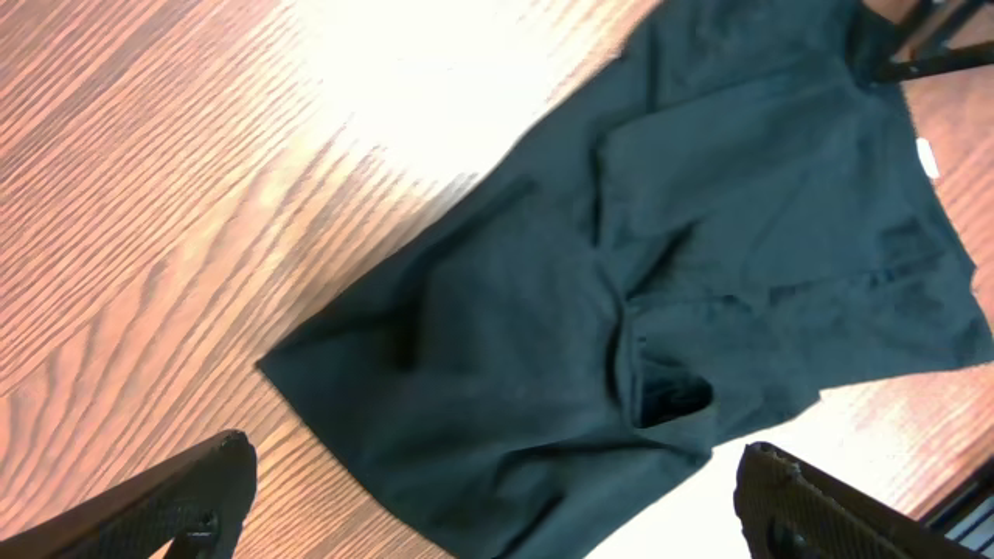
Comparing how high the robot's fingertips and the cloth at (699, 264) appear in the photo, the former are lower.
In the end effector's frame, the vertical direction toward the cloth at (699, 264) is down.
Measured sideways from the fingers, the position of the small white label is 280 mm right.
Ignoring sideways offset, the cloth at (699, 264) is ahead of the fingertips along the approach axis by 217 mm.
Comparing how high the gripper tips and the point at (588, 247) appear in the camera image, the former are lower.
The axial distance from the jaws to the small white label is 259 mm.
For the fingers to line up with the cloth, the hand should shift 126 mm right.
